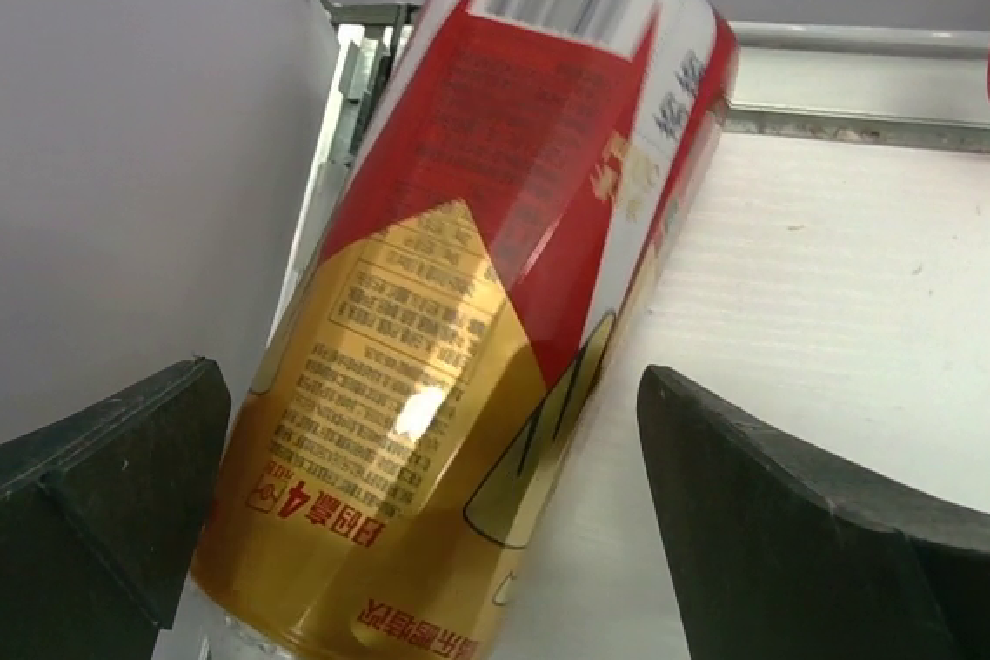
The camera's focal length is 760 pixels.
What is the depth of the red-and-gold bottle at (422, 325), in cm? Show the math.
Actual size: about 5.8 cm
Edge pixels: (307, 272), (587, 401)
Size in the image = sqrt((587 - 307)^2 + (401 - 272)^2) = 308 px
Distance from the camera = focal length * actual size / size in the image = 760 * 5.8 / 308 = 14.3 cm
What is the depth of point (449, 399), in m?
0.128
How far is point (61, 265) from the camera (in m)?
0.151
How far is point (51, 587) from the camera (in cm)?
8.7
